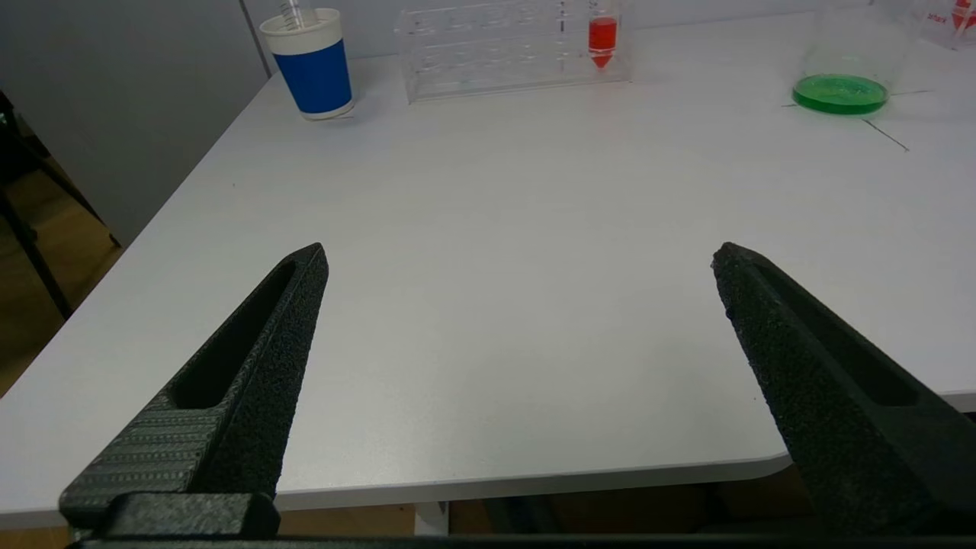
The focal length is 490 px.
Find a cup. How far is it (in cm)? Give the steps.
Pixel: (306, 48)
Edges: (281, 71), (346, 59)
Size in the image = sqrt((346 - 281)^2 + (71 - 59)^2) = 66 px
Real size: about 6.6 cm
Depth = focal length * real size / size in the image = 490 * 6.6 / 66 = 49.0 cm
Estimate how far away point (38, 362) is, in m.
0.306
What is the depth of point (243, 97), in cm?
75.4
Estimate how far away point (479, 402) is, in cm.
25.1
